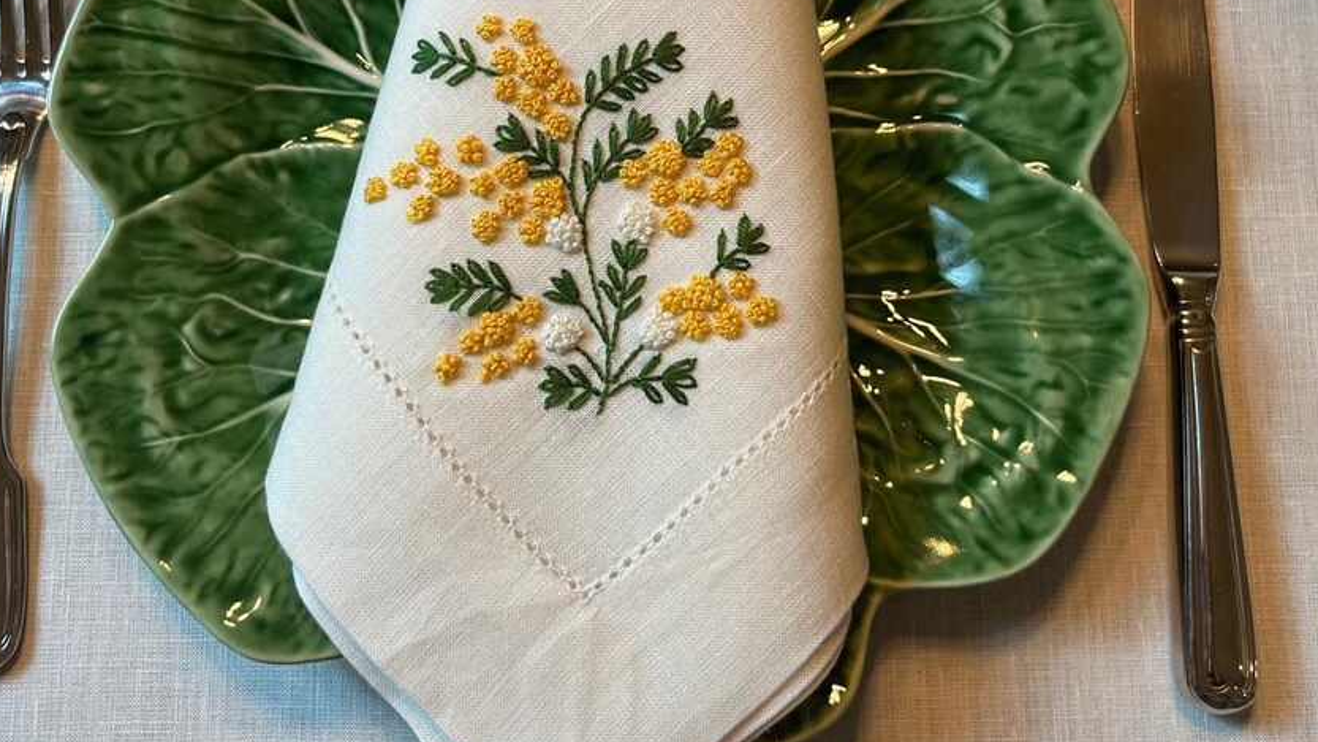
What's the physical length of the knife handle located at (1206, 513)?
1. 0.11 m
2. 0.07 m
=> 1
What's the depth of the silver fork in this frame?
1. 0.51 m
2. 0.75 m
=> 1
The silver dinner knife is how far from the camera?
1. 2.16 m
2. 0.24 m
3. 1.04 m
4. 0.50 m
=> 4
